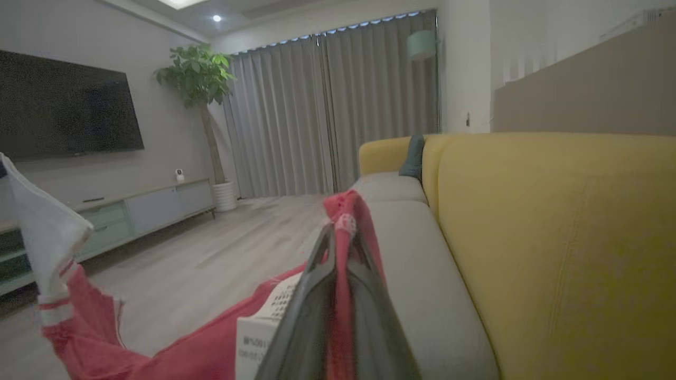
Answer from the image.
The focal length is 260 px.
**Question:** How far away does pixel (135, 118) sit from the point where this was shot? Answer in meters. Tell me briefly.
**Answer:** Around 2.45 m.

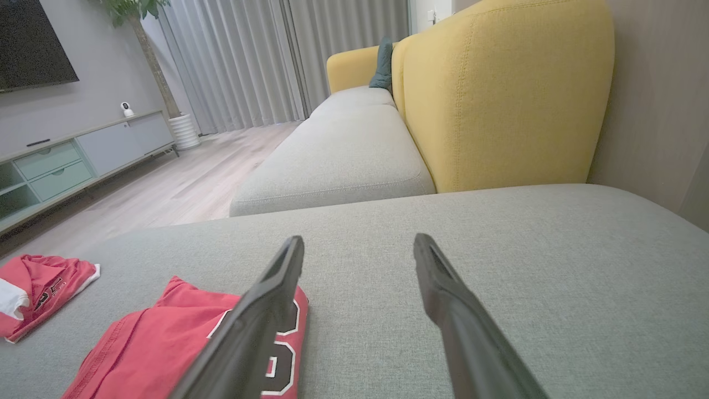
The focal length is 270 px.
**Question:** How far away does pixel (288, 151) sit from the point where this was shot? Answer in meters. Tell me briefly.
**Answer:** Around 0.95 m.

